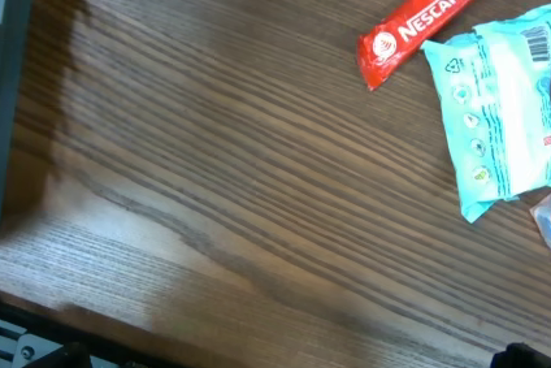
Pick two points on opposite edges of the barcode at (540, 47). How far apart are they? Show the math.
Actual size ≈ 2.2 cm
Opposite edges: (532, 27), (547, 62)
Size in pixels = √((547 - 532)² + (62 - 27)²) = 38 px
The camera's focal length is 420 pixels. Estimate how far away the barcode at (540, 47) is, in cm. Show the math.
Distance = focal length × actual size / size in pixels = 420 × 2.2 / 38 = 24.3 cm
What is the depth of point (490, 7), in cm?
27.2
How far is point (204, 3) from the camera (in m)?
0.272
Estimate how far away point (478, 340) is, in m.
0.338
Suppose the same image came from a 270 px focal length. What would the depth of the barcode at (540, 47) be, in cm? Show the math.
Distance = focal length × actual size / size in pixels = 270 × 2.2 / 38 = 15.6 cm
